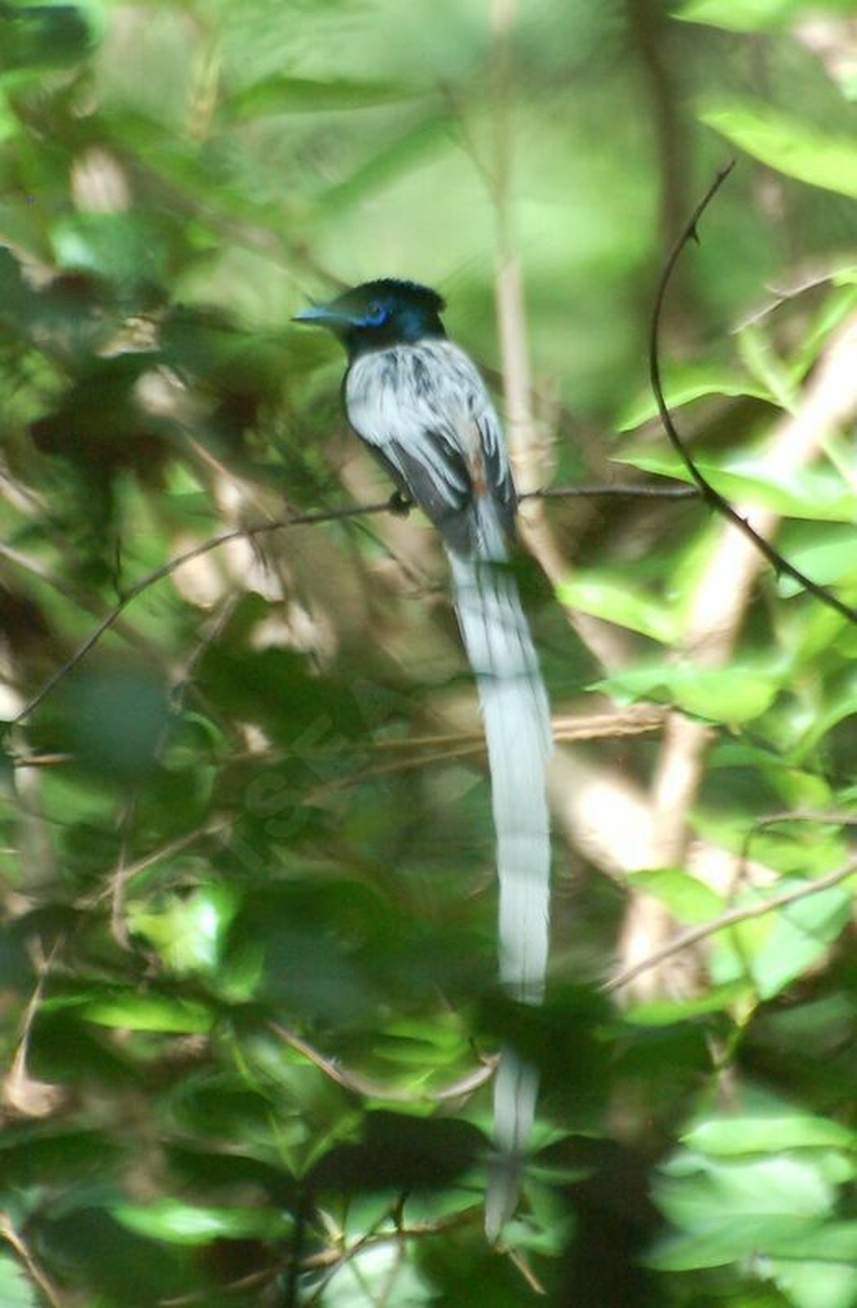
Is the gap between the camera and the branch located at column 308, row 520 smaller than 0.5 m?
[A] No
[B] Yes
A
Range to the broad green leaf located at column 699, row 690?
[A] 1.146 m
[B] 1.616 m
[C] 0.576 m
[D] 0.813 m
A
